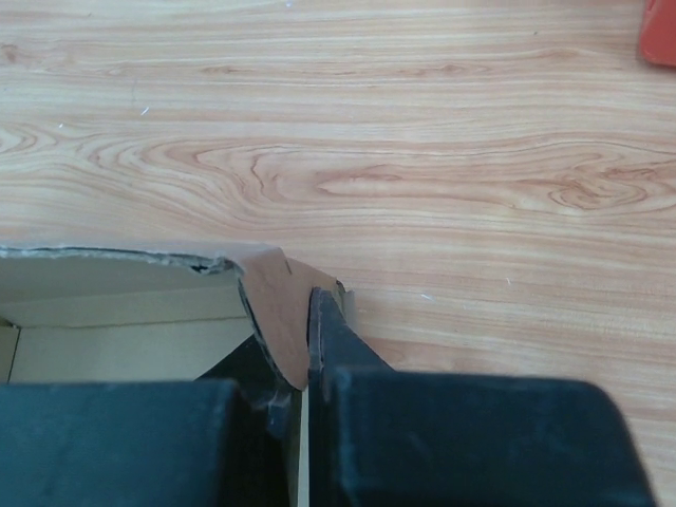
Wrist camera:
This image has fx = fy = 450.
The straight-line distance between the surface at (43, 82) and the surface at (570, 239) is 0.37 m.
The camera's distance to the surface at (570, 239) comes out to 0.24 m.
Looking at the surface at (43, 82) and the surface at (105, 225), the camera sits closer to the surface at (105, 225).
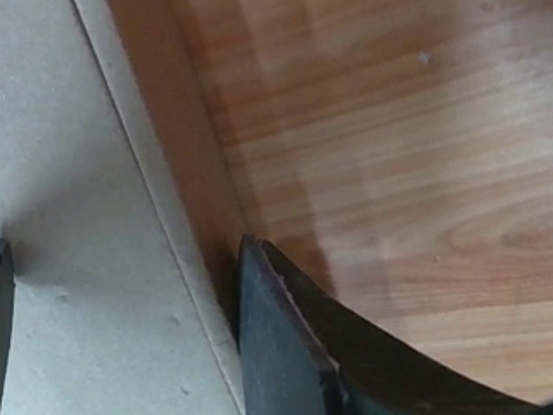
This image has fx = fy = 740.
The straight-line distance between the surface at (19, 51) and the surface at (142, 393) is 0.07 m.
The camera's distance to the surface at (142, 393) comes out to 0.15 m.
Looking at the surface at (505, 180) and the surface at (19, 51), the camera sits closer to the surface at (19, 51).
